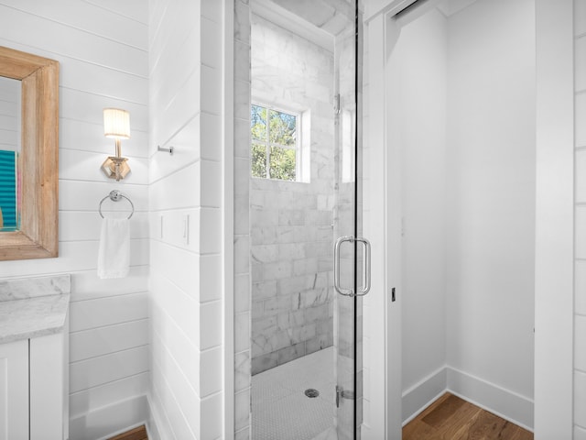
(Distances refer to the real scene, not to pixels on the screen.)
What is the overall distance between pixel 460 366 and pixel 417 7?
2204mm

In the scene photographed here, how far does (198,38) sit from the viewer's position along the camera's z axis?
897mm

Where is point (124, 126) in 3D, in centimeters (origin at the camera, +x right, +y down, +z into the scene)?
(-86, -48, 147)

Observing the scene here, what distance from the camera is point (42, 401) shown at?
1.03 meters

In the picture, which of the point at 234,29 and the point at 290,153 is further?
the point at 290,153

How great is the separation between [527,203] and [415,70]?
108 centimetres

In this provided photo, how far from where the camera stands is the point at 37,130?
54.8 inches

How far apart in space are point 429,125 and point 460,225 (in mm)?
739

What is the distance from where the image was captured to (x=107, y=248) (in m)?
1.46

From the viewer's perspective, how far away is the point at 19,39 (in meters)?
1.35

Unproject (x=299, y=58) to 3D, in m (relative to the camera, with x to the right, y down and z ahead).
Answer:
(0.06, -1.34, 2.38)

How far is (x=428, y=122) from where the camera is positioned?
194cm

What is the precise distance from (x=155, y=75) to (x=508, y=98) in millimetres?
2116

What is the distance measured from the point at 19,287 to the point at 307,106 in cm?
220

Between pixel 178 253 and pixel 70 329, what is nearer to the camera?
pixel 178 253

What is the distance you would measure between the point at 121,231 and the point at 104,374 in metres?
0.79

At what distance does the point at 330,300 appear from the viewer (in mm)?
2480

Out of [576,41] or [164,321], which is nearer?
[576,41]

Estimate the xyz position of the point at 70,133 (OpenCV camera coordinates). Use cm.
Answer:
(-114, -44, 147)

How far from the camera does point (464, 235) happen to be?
2016 millimetres

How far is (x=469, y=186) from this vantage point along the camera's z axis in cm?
199

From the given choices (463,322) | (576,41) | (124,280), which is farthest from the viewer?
(463,322)

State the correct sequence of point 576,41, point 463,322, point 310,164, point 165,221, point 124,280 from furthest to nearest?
point 310,164, point 463,322, point 124,280, point 165,221, point 576,41
